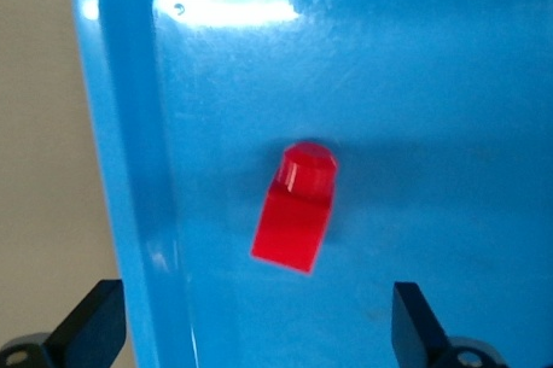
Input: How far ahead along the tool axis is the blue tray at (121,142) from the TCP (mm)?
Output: 64 mm
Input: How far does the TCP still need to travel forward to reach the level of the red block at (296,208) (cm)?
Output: 5.2 cm
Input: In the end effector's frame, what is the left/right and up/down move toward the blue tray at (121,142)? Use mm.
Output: left 69 mm and up 53 mm
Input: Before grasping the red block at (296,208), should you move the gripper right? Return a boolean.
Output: true
